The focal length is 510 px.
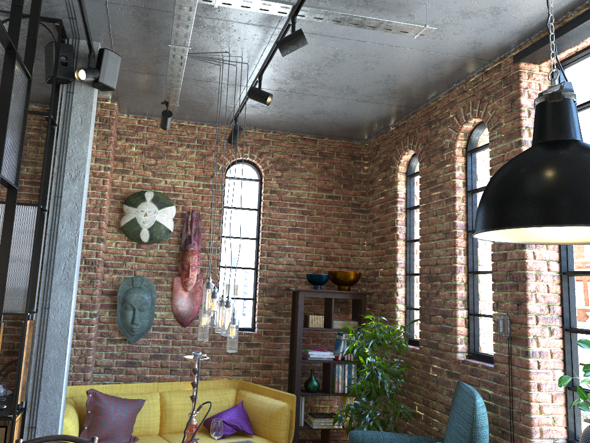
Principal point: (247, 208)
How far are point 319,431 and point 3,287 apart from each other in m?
3.68

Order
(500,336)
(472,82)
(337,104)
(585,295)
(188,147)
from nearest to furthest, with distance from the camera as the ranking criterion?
(585,295)
(500,336)
(472,82)
(337,104)
(188,147)

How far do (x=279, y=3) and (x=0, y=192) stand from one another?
3344 millimetres

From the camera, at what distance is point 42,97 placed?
4786mm

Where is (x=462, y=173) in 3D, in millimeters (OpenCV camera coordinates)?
(1690, -274, 3971)

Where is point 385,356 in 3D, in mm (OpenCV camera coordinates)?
(1312, 1390, 4780)

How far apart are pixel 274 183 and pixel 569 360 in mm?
3040

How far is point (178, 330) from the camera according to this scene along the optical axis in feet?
16.2

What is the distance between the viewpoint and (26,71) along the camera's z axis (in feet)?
8.45

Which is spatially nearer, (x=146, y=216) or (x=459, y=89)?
(x=459, y=89)

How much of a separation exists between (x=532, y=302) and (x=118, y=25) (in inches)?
124

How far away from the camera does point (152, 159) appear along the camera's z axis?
5.11 m

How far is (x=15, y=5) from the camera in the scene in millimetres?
2390

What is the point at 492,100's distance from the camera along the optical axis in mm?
3568

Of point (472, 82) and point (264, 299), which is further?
point (264, 299)

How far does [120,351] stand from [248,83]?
2728 mm

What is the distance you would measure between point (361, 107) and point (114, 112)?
2.28 metres

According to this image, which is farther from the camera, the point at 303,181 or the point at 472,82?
the point at 303,181

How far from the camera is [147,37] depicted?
3.51 metres

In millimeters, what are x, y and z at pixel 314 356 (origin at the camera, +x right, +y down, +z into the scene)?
(647, 1407, 4840)

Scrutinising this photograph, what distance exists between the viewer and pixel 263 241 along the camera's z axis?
17.1 ft

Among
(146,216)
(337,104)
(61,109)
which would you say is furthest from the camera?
(146,216)

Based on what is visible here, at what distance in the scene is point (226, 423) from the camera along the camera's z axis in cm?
435
